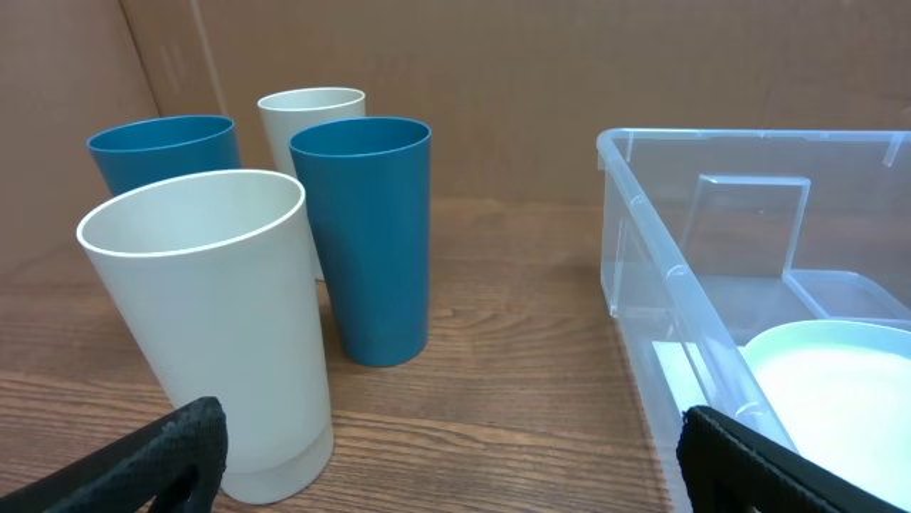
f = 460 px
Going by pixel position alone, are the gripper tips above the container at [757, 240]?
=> no
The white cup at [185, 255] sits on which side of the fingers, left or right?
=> left
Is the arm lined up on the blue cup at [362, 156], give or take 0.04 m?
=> no
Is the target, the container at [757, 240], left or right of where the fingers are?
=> right
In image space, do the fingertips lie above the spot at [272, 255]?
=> no
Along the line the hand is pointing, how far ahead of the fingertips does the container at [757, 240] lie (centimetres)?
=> ~31.1 cm
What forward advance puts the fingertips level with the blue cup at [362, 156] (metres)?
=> ~0.183 m
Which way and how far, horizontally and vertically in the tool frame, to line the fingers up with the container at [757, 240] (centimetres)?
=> 27.2 cm to the right; 9.6 cm down
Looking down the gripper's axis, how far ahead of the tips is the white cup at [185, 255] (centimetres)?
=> ~8.0 cm
